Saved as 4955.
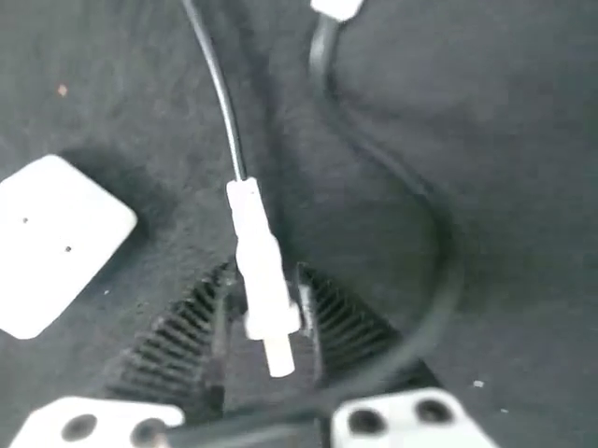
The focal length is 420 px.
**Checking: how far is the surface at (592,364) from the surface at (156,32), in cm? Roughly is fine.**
17 cm.

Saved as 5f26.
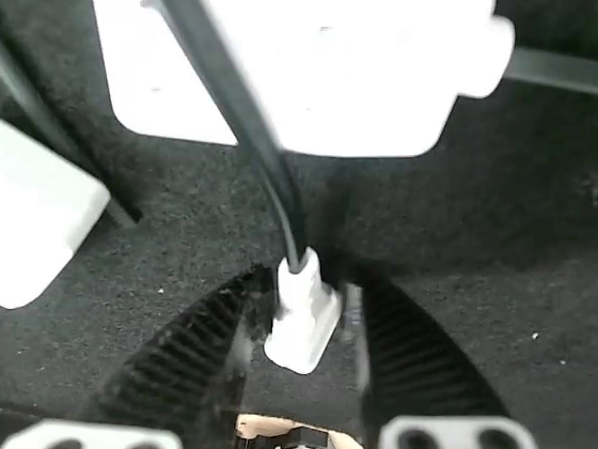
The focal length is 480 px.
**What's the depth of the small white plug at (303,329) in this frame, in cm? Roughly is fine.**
12 cm.

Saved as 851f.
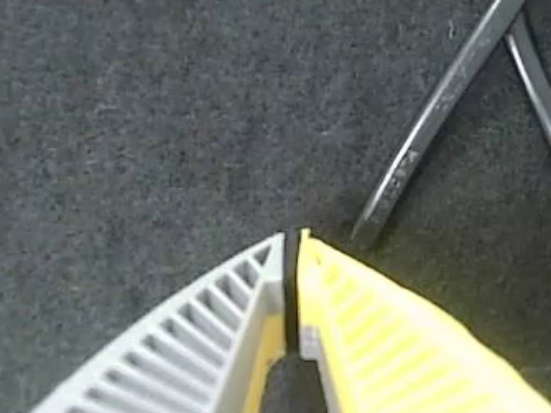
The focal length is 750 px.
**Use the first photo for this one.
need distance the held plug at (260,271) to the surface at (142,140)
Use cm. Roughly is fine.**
5 cm.

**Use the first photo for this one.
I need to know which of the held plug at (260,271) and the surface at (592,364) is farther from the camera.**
The surface at (592,364).

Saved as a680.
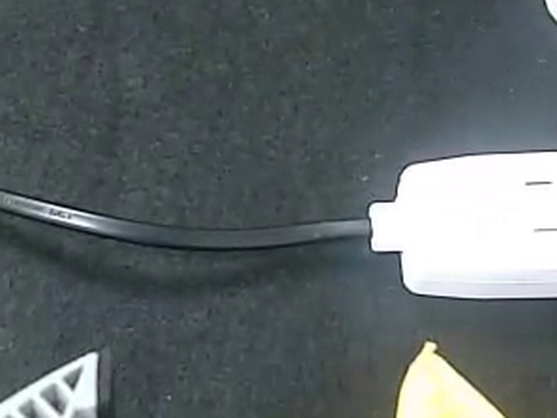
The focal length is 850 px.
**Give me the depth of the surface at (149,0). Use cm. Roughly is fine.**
24 cm.

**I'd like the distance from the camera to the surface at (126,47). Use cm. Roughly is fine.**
23 cm.

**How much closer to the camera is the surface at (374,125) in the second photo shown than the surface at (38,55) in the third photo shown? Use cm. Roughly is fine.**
7 cm.

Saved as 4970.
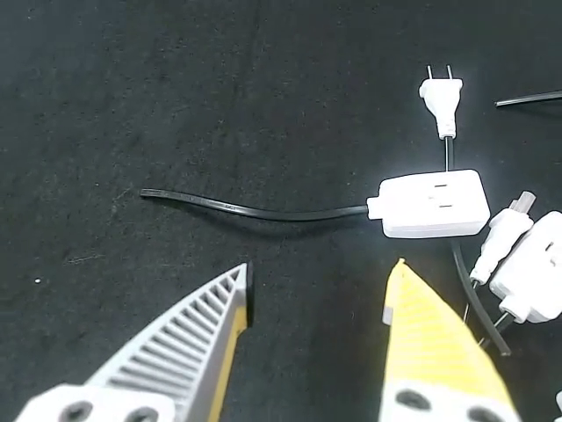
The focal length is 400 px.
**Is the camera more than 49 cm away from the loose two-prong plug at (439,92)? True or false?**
False.

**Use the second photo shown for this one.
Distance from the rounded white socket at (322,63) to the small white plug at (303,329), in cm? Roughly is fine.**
7 cm.

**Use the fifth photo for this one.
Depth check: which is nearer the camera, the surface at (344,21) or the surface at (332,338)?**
The surface at (332,338).

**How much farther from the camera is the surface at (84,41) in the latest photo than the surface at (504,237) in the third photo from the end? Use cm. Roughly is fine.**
15 cm.

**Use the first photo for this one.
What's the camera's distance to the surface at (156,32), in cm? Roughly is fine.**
10 cm.

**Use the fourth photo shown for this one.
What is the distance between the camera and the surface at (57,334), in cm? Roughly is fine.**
20 cm.

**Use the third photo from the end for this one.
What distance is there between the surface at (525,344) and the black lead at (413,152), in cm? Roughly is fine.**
4 cm.

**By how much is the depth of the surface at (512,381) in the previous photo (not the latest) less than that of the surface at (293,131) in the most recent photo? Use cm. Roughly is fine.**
4 cm.

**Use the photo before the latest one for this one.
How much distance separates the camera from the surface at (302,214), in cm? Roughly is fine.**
22 cm.

